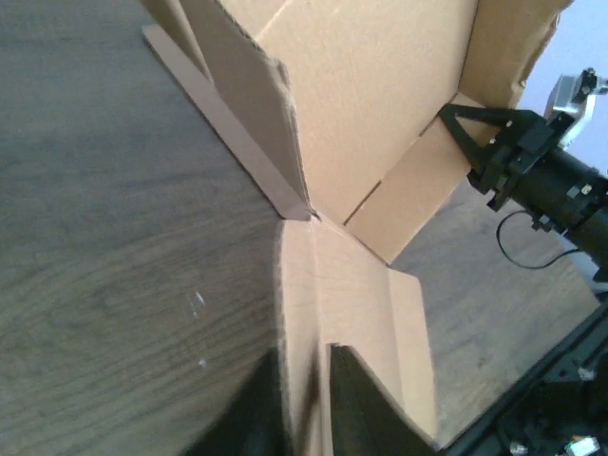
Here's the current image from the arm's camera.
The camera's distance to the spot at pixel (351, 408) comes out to 6 cm.
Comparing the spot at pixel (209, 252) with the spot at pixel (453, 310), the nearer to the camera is the spot at pixel (209, 252).
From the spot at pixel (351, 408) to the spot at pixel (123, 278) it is 35 cm.
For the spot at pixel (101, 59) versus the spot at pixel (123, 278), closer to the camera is the spot at pixel (123, 278).
